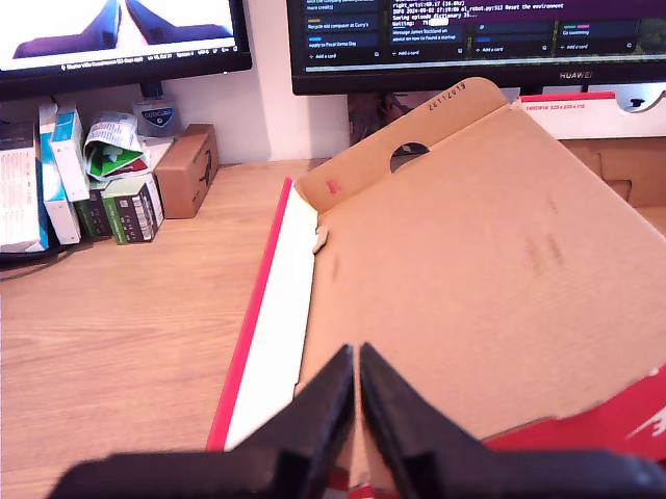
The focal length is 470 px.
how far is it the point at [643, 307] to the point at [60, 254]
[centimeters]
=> Around 44.9 centimeters.
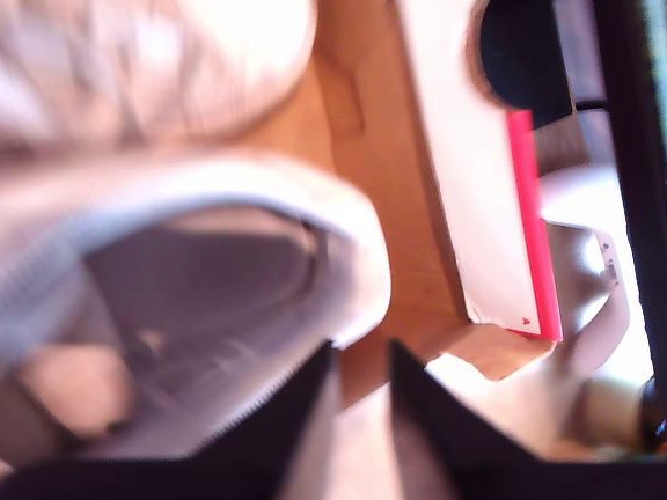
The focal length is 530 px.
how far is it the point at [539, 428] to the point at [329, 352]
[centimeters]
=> Around 31.9 centimeters.
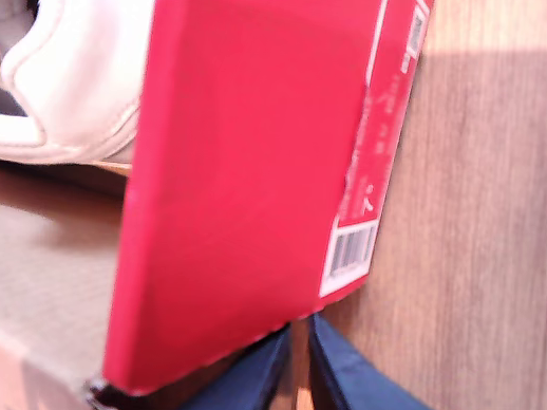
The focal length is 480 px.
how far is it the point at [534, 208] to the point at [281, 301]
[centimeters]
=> Around 7.6 centimeters.
